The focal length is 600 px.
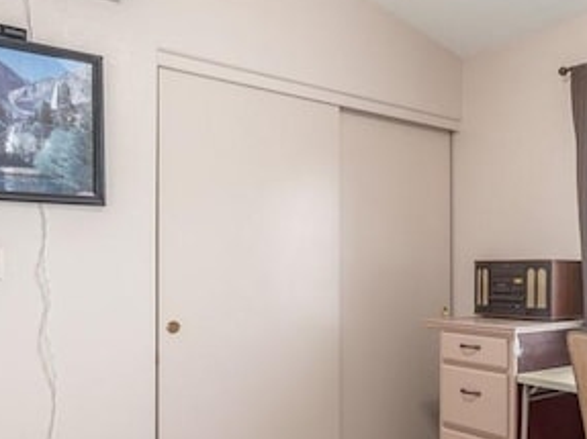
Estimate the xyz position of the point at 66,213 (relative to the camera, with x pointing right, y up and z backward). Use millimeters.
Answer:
(-851, 9, -2584)

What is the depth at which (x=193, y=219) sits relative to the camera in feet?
9.39

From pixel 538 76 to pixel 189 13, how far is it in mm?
1834

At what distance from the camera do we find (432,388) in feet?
11.7

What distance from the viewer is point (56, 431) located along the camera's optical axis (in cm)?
250

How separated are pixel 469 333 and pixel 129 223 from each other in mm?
1583

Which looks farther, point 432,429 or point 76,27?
point 432,429

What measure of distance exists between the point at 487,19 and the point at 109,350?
2.55 metres

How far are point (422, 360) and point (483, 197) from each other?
3.51 feet

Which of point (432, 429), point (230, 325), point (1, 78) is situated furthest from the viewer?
point (432, 429)

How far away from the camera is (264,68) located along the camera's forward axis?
3.07 m

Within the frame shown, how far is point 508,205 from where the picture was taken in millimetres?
3385

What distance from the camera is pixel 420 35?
12.0 feet

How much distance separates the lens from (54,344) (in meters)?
2.53

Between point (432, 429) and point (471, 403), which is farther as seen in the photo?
point (432, 429)

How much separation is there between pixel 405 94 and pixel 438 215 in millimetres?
761

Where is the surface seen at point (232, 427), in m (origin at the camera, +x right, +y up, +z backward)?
(-0.27, -0.99, -2.88)

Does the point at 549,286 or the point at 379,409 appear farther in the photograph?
the point at 379,409

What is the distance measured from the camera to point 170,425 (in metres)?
2.74

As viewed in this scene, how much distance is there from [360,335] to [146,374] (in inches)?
47.1

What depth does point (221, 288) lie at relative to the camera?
9.53ft

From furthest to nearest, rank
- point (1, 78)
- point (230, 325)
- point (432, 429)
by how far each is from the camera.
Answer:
1. point (432, 429)
2. point (230, 325)
3. point (1, 78)

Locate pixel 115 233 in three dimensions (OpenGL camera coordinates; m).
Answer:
(-0.70, -0.07, -2.68)
